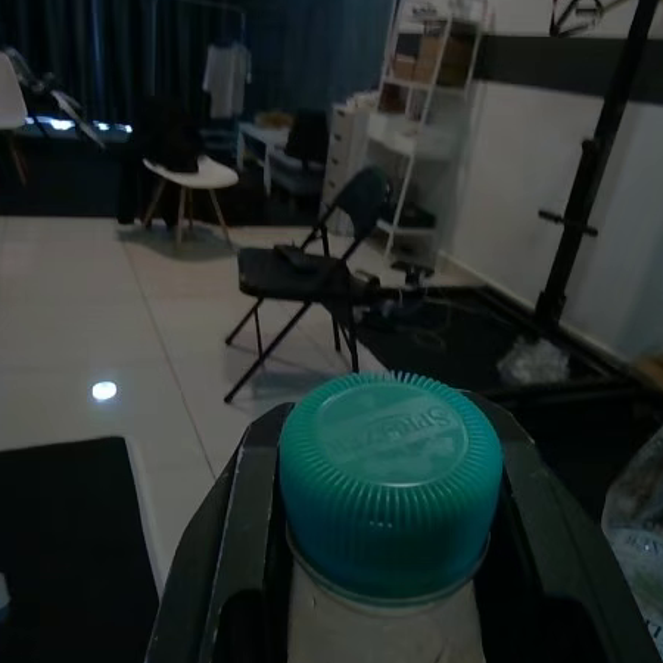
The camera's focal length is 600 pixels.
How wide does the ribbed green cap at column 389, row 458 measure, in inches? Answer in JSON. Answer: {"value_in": 1.0}
